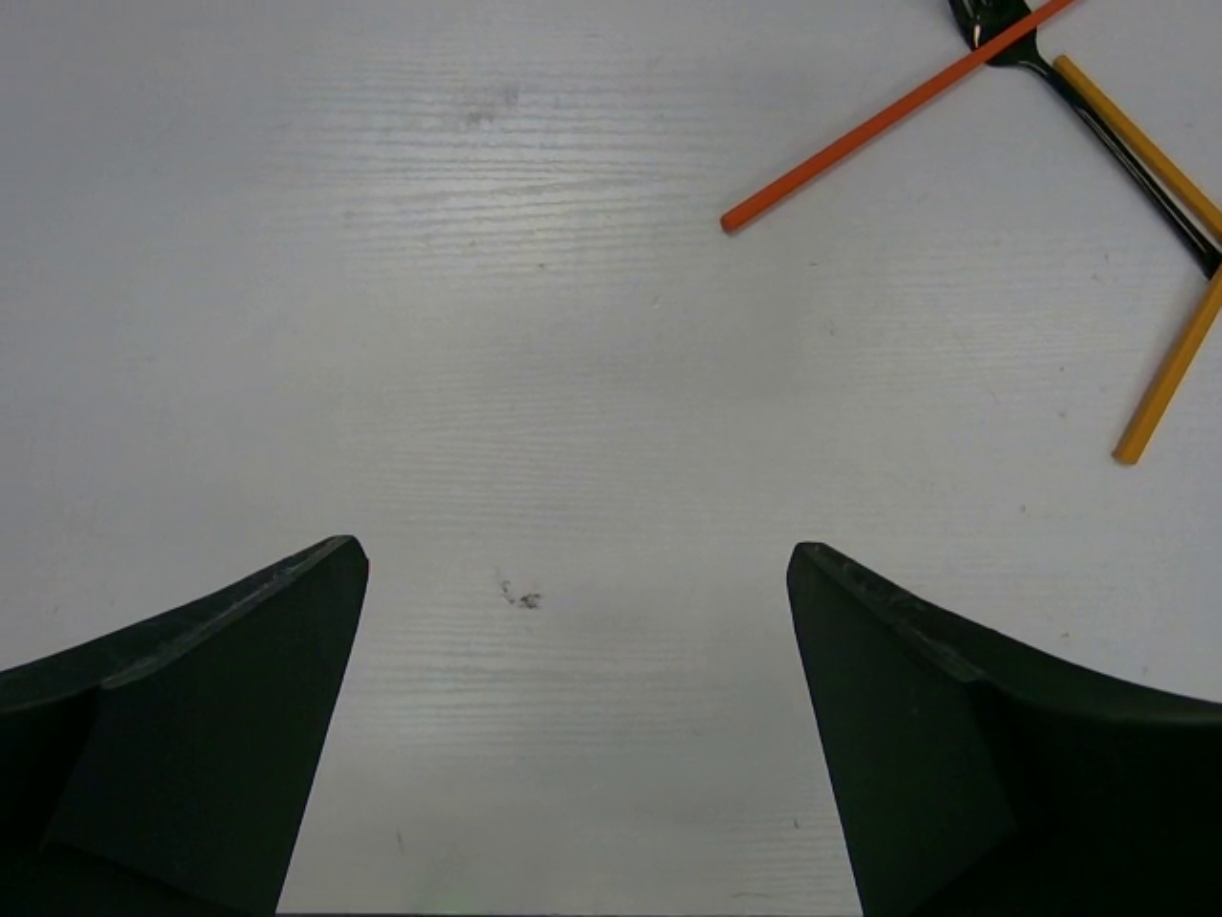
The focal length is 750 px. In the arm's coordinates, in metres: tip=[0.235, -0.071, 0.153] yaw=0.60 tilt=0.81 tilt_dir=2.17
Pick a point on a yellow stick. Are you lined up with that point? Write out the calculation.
Yellow stick: pixel (1159, 163)
Spot straight below the gripper: (588, 487)
Gap right in the picture ≈ 0.208 m
Gap up in the picture ≈ 0.120 m
Picture right, in the arm's axes = (cos(yaw), sin(yaw)) = (cos(0.60), sin(0.60)) = (0.825, 0.565)
Picture up, in the arm's axes = (-sin(yaw), cos(yaw)) = (-0.565, 0.825)
Move = gap right × picture right + gap up × picture up = 0.208 × (0.825, 0.565) + 0.120 × (-0.565, 0.825) = (0.104, 0.217) m
New position = tip + move = (0.235, -0.071) + (0.104, 0.217) = (0.339, 0.146) m
Length of the move = √(0.104² + 0.217²) = 0.241 m
Lined up (within 0.02 m)? 0.241 ≥ 0.02, so no
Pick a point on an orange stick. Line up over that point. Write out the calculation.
Orange stick: pixel (760, 201)
Spot straight below the gripper: (588, 487)
Gap right in the picture ≈ 0.063 m
Gap up in the picture ≈ 0.107 m
Picture right, in the arm's axes = (cos(yaw), sin(yaw)) = (cos(0.60), sin(0.60)) = (0.825, 0.565)
Picture up, in the arm's axes = (-sin(yaw), cos(yaw)) = (-0.565, 0.825)
Move = gap right × picture right + gap up × picture up = 0.063 × (0.825, 0.565) + 0.107 × (-0.565, 0.825) = (-0.008, 0.124) m
New position = tip + move = (0.235, -0.071) + (-0.008, 0.124) = (0.227, 0.053) m
Length of the move = √((-0.008)² + 0.124²) = 0.124 m
Lined up to begin with (within 0.02 m)? 0.124 ≥ 0.02, so no
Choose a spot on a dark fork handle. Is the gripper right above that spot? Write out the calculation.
Dark fork handle: pixel (1194, 239)
Spot straight below the gripper: (588, 487)
Gap right in the picture ≈ 0.223 m
Gap up in the picture ≈ 0.094 m
Picture right, in the arm's axes = (cos(yaw), sin(yaw)) = (cos(0.60), sin(0.60)) = (0.825, 0.565)
Picture up, in the arm's axes = (-sin(yaw), cos(yaw)) = (-0.565, 0.825)
Move = gap right × picture right + gap up × picture up = 0.223 × (0.825, 0.565) + 0.094 × (-0.565, 0.825) = (0.131, 0.204) m
New position = tip + move = (0.235, -0.071) + (0.131, 0.204) = (0.366, 0.133) m
Length of the move = √(0.131² + 0.204²) = 0.242 m
Lined up (within 0.02 m)? 0.242 ≥ 0.02, so no
